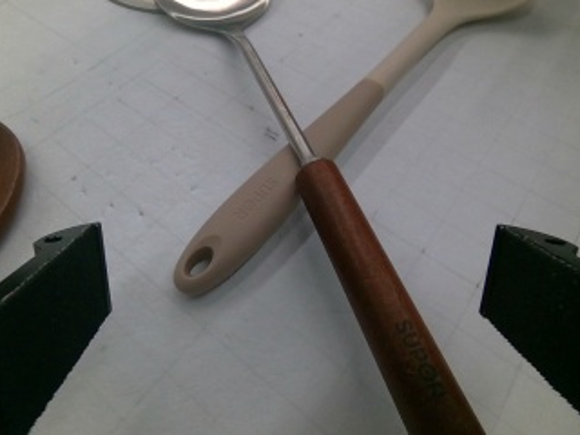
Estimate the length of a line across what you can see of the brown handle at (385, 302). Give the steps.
Real size ≈ 1.7 cm
Opposite edges: (357, 318), (407, 292)
Size in the image = sqrt((407 - 357)^2 + (318 - 292)^2) = 56 px
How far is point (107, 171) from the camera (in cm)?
18.4
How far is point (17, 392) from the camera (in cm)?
6.3
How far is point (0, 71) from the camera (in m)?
0.22
